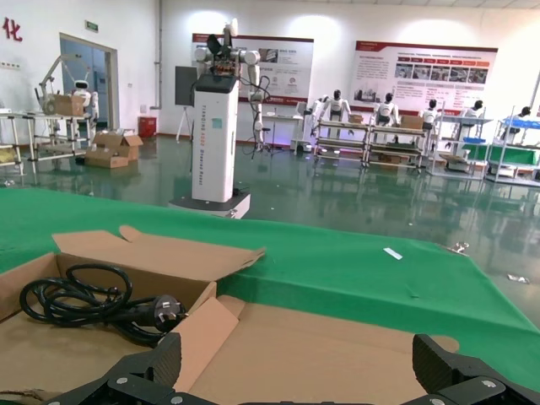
Find the depth of the surface at (80, 183). A rough figure will do. Reply in plain English.
Answer:
3.8 m or so.
Is the surface at (359, 164) farther from the camera than the surface at (210, 132), or is it the other way around? Reply in plain English.
Answer:
Farther: the surface at (359, 164)
Find the depth of the surface at (413, 113). A rough figure will do. Reply in plain English.
Answer:
It's roughly 6.0 m from the lens.
